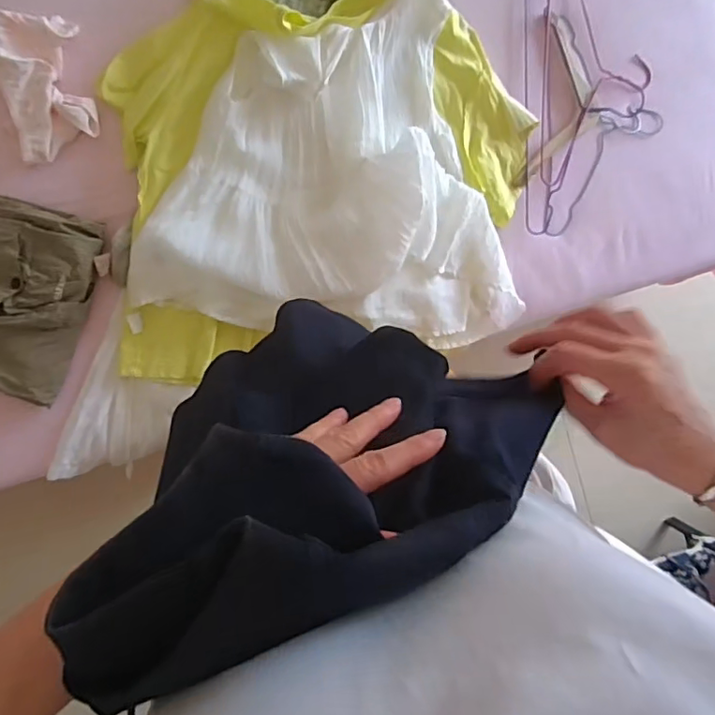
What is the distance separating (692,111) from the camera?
3.023ft

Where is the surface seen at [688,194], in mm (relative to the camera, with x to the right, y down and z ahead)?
(576, -292, 943)

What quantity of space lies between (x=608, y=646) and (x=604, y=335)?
0.224 m

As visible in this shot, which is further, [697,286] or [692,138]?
[697,286]

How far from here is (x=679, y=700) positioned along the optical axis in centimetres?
19.2

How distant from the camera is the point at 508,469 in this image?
296mm

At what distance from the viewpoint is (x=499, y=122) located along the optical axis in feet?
2.775

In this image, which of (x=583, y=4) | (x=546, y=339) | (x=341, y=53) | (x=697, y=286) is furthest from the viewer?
(x=697, y=286)

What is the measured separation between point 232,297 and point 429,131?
1.316 ft

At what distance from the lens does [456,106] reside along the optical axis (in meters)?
0.832

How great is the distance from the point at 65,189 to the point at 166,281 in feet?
0.829

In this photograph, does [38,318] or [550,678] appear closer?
[550,678]

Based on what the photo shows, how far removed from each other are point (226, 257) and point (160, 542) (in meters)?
0.588

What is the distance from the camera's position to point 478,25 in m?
0.867

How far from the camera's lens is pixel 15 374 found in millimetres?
765

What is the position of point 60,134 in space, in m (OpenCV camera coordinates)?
(-0.447, -0.337, 0.750)

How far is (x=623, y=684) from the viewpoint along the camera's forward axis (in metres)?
0.195

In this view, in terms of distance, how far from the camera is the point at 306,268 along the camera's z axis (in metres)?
0.776

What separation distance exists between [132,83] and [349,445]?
71.1 cm

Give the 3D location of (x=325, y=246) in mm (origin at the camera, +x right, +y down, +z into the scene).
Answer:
(-48, -167, 773)

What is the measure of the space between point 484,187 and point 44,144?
2.227ft

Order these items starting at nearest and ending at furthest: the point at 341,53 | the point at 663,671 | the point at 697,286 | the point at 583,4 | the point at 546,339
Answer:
1. the point at 663,671
2. the point at 546,339
3. the point at 341,53
4. the point at 583,4
5. the point at 697,286
